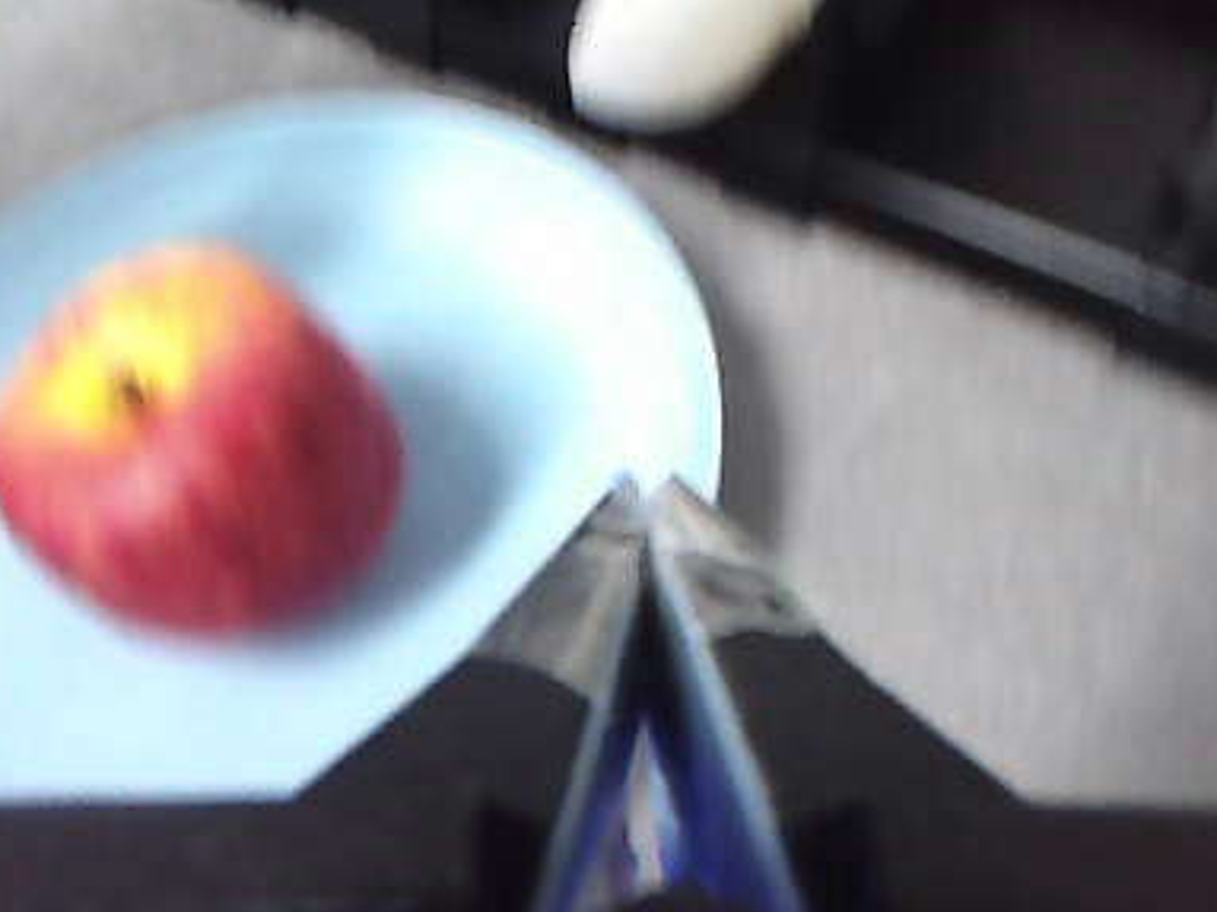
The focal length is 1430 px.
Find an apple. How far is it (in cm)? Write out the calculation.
Pixel: (189, 449)
Endpoints: (52, 313), (333, 593)
Span in the image = sqrt((333 - 52)^2 + (593 - 313)^2) = 397 px
Real span ≈ 7.3 cm
Depth = focal length * real span / span in the image = 1430 * 7.3 / 397 = 26.3 cm
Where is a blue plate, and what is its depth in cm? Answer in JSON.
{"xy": [500, 281], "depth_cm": 34.1}
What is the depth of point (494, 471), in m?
0.309
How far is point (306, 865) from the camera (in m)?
0.055
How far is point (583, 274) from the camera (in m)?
0.332
